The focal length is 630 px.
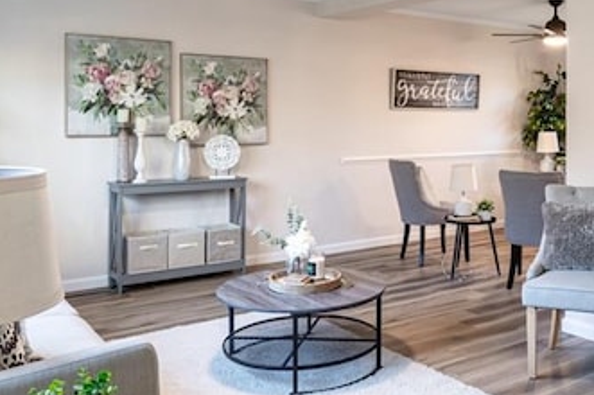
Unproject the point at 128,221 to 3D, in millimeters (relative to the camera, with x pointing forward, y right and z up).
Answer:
(5580, -1409, -192)

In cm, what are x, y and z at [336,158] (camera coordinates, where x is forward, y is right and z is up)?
(663, 43, 41)

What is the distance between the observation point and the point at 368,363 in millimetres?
3625

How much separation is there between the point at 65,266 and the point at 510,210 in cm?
365

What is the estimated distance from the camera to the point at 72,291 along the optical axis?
17.7 ft

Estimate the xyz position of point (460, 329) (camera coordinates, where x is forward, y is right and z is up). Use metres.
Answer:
(4.17, 1.10, -0.88)

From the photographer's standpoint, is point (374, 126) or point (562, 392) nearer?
point (562, 392)

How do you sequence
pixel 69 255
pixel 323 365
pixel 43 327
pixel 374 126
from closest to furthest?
1. pixel 43 327
2. pixel 323 365
3. pixel 69 255
4. pixel 374 126

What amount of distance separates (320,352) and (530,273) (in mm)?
1322

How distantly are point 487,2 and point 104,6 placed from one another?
3.73m

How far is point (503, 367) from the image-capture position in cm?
352

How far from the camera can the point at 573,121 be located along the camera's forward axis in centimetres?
390

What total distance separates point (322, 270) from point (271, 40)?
3.17 meters

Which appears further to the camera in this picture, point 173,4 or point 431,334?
point 173,4

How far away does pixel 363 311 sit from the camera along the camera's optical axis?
465 centimetres

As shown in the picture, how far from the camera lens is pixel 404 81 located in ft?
22.8

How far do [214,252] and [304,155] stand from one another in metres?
1.43

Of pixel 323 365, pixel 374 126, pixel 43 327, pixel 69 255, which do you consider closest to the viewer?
pixel 43 327

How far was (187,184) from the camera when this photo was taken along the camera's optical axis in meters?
5.49

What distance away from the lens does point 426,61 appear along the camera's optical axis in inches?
280

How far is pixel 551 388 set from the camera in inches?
127

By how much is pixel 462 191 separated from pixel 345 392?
2815 mm

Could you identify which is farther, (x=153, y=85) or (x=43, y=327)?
(x=153, y=85)
